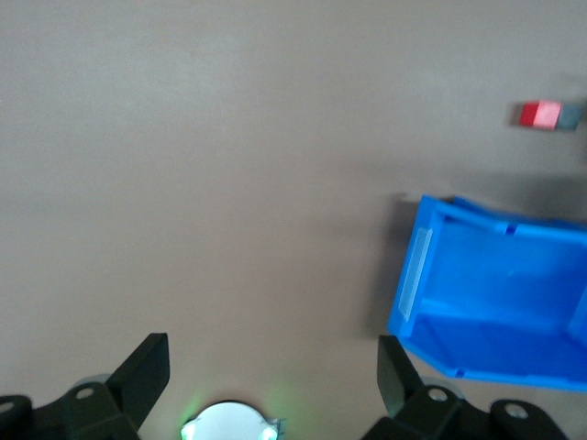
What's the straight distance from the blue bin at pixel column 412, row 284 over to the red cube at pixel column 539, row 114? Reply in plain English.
approx 30.1 centimeters
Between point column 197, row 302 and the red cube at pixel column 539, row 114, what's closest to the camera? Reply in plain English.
It looks like the red cube at pixel column 539, row 114 is nearer.
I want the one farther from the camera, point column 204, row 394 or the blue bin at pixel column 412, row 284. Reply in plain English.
Point column 204, row 394 is more distant.
